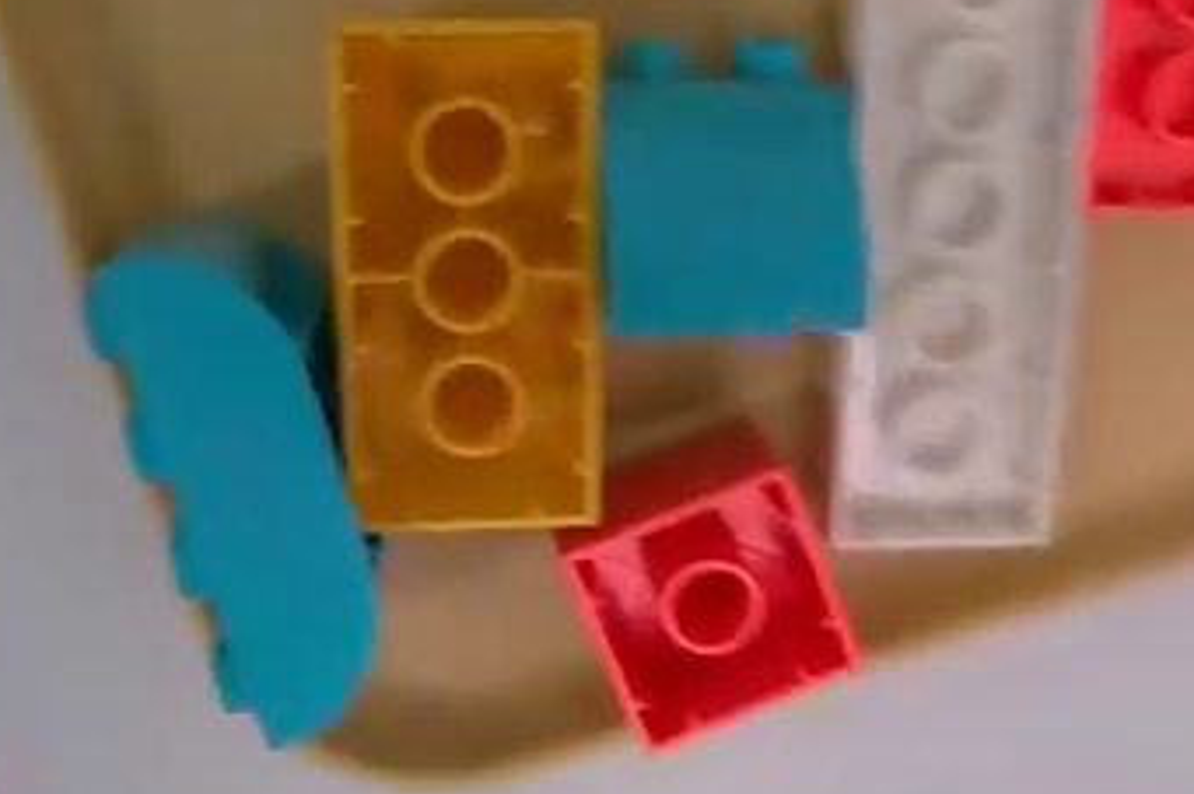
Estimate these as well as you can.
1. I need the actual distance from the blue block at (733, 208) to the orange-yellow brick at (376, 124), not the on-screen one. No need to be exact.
4 cm
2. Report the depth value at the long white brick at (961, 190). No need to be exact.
18 cm
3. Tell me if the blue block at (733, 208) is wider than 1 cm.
yes
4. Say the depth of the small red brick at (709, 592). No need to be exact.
19 cm
